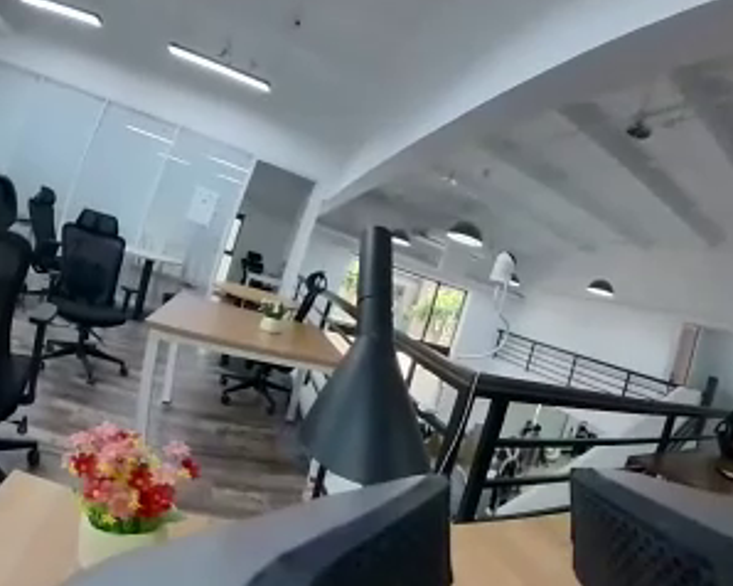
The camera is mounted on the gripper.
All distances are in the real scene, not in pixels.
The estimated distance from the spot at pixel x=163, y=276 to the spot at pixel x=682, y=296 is 746 cm.
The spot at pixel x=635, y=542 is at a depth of 5 cm.
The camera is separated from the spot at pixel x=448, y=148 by 219 cm.
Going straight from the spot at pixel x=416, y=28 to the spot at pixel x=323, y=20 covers 112 cm.
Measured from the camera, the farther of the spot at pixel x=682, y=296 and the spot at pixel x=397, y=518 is the spot at pixel x=682, y=296.
